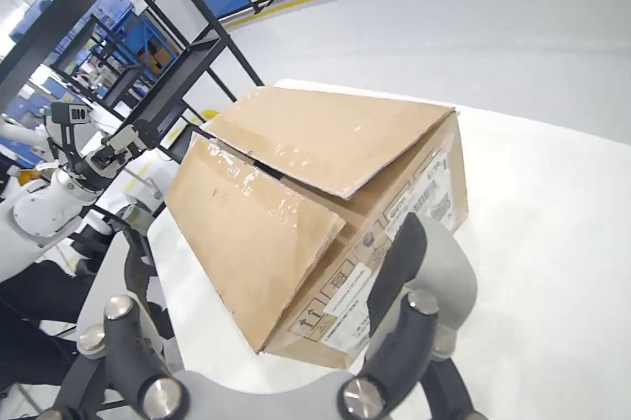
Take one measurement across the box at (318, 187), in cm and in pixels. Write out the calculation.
Physical size ≈ 26.1 cm
Edge pixels: (302, 360), (328, 92)
Size in pixels = √((328 - 302)² + (360 - 92)²) = 269 px
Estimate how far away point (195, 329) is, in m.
0.456
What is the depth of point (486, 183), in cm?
30.8
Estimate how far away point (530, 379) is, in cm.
20.8
